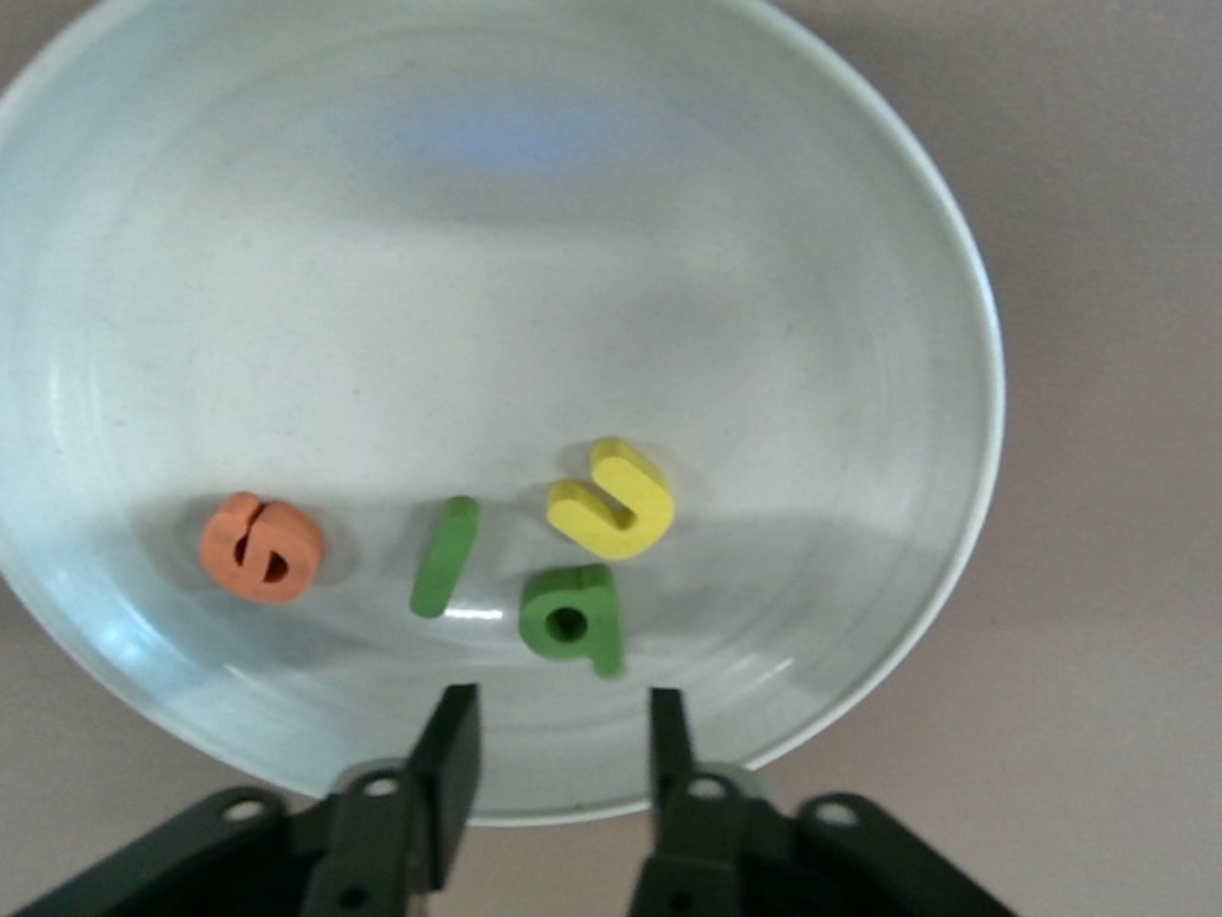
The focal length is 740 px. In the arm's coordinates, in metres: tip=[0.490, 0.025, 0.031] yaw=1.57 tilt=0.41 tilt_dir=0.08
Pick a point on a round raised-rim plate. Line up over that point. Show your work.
Round raised-rim plate: pixel (354, 258)
Where the gripper would land: (567, 648)
Gap right in the image ≈ -0.036 m
Gap up in the image ≈ 0.098 m
Image right, in the arm's axes = (cos(yaw), sin(yaw)) = (cos(1.57), sin(1.57)) = (0.001, 1.000)
Image up, in the arm's axes = (-sin(yaw), cos(yaw)) = (-1.000, 0.001)
Move = gap right * image right + gap up * image up = -0.036 * (0.001, 1.000) + 0.098 * (-1.000, 0.001) = (-0.098, -0.036) m
Goal = tip + move = (0.490, 0.025) + (-0.098, -0.036) = (0.392, -0.011) m
Distance to move = sqrt((-0.098)^2 + (-0.036)^2) = 0.104 m
Lined up before moving (within 0.02 m)? 0.104 >= 0.02, so no
